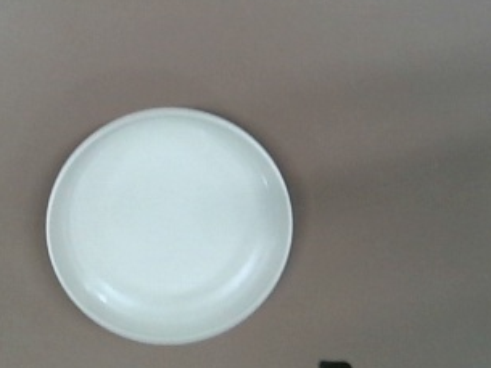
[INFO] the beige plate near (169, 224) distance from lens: 52.2 centimetres.
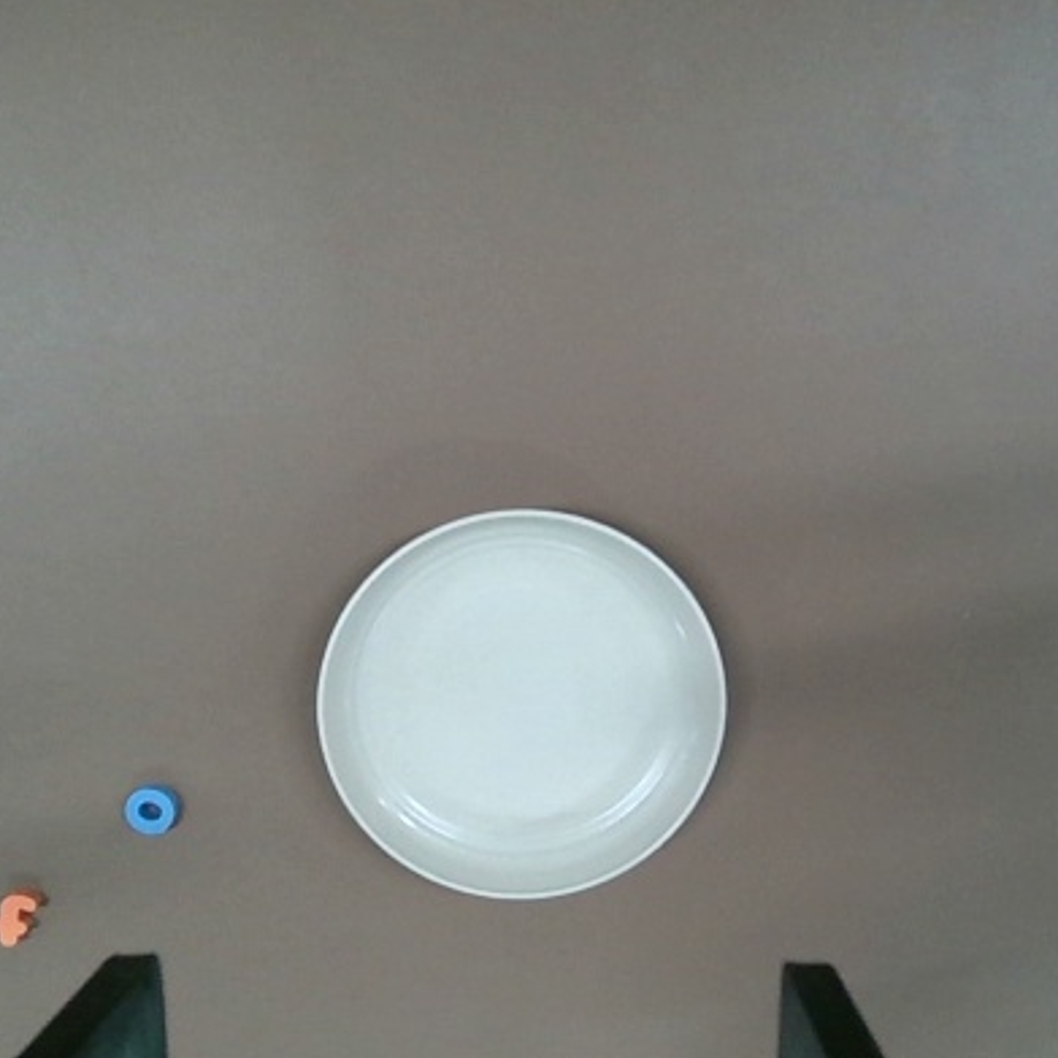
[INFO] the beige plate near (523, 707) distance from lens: 53.0 centimetres.
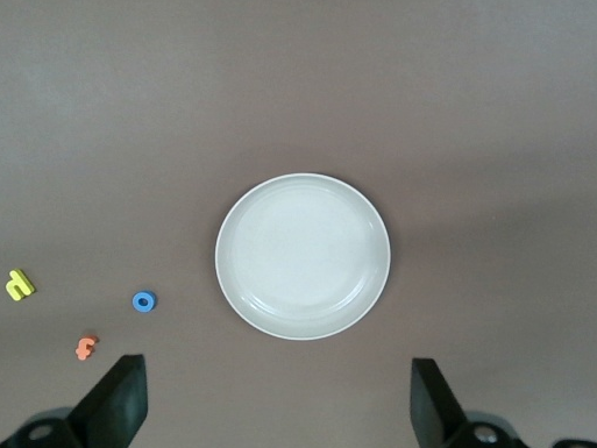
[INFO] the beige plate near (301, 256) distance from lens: 53.1 centimetres.
